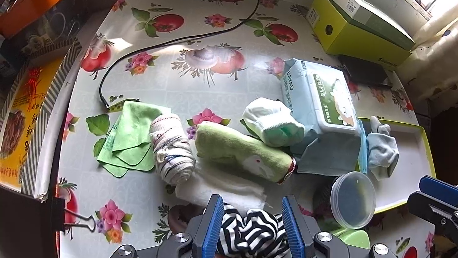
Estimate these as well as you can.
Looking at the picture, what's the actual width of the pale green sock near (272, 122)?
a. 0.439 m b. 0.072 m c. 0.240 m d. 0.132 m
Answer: b. 0.072 m
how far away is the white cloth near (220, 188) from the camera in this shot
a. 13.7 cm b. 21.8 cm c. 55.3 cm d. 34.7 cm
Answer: b. 21.8 cm
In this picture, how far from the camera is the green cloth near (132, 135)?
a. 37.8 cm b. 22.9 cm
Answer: b. 22.9 cm
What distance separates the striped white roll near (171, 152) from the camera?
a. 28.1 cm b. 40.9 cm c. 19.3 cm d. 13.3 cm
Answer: c. 19.3 cm
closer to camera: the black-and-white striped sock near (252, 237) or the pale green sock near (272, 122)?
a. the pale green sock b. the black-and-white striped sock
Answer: b. the black-and-white striped sock
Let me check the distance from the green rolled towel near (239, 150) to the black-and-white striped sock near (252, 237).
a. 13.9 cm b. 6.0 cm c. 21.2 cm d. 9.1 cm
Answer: d. 9.1 cm
